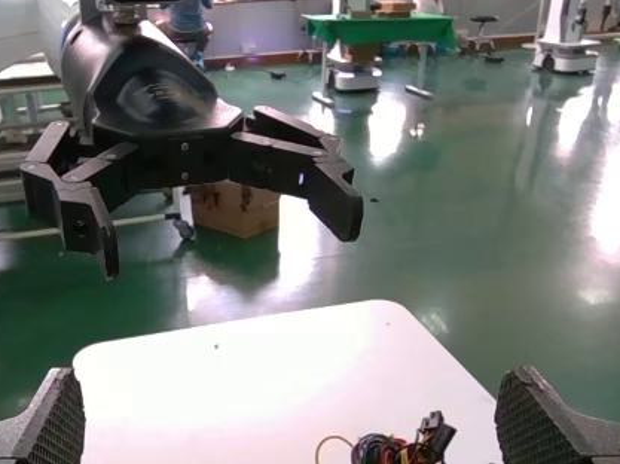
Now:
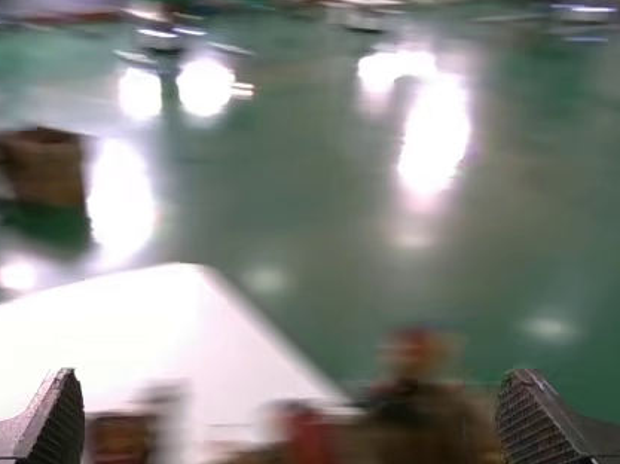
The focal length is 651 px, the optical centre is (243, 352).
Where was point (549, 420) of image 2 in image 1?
on the gripper
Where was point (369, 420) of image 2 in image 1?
out of view
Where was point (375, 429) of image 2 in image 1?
out of view
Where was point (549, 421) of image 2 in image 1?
on the gripper
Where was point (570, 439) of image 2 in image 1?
on the gripper
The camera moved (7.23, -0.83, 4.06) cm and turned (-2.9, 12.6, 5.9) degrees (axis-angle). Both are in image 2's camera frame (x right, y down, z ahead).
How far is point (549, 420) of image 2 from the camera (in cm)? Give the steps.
Same point in image 1: it moves with the camera, so can't triangulate
Depth by eye: about 12.4 cm
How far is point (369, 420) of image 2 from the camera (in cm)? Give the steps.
Same point in image 1: out of view, so can't triangulate
Depth by eye: about 41.7 cm
